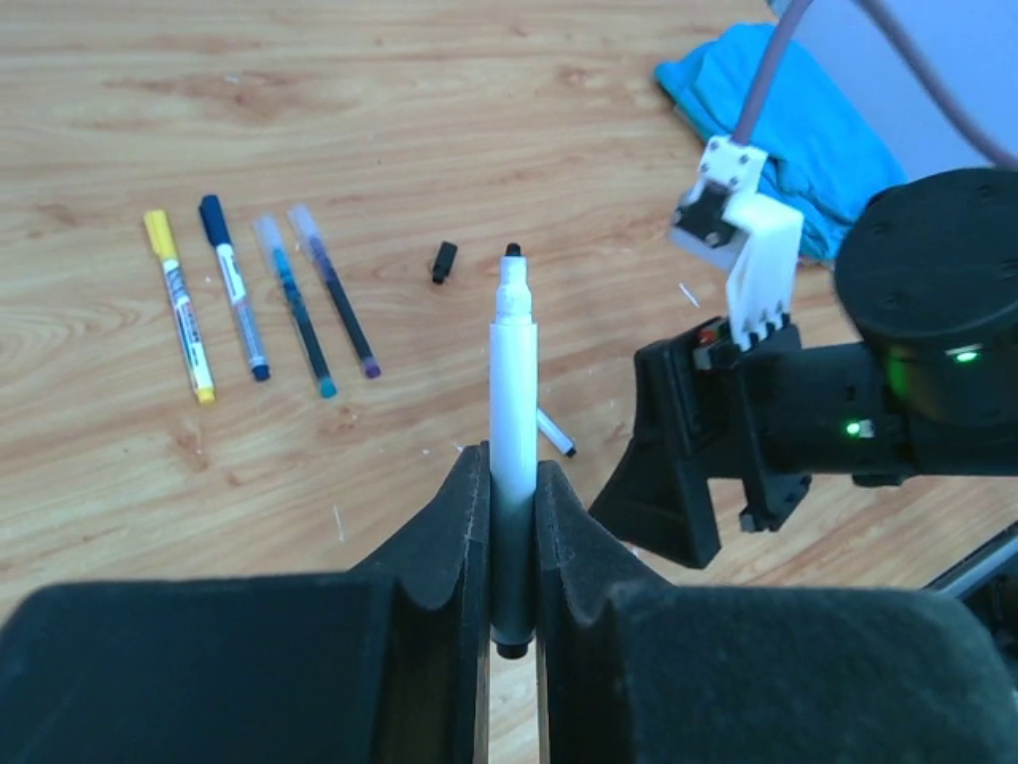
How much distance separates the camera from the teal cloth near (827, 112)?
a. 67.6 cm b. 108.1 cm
a
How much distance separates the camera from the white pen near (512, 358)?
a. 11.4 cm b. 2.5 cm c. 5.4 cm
a
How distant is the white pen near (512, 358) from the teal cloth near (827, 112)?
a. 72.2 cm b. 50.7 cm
a
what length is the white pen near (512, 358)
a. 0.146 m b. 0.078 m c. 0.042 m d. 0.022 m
b
